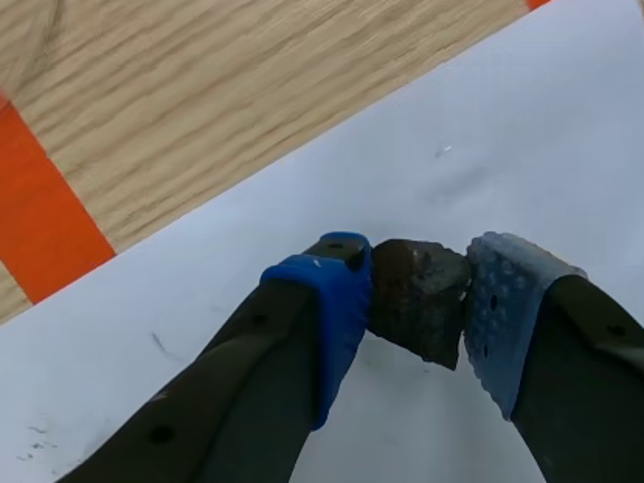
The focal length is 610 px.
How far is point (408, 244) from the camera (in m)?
0.14
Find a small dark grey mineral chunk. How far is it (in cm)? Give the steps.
Pixel: (415, 308)
Edge pixels: (371, 295), (465, 309)
Apparent size = √((465 - 371)² + (309 - 295)²) = 95 px
True size ≈ 2.2 cm
Distance from the camera = focal length × true size / apparent size = 610 × 2.2 / 95 = 14.1 cm
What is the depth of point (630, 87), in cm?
12.5
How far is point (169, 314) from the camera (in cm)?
12.5
